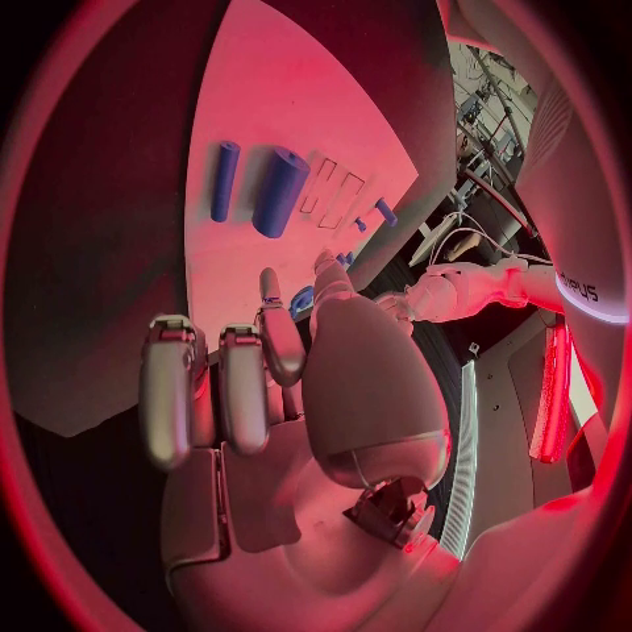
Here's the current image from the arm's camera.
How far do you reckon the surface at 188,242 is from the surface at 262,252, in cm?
9.0
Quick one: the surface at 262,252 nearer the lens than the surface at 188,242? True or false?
False.
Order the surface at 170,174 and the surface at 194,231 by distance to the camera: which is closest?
surface at 170,174
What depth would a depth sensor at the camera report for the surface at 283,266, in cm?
25.7
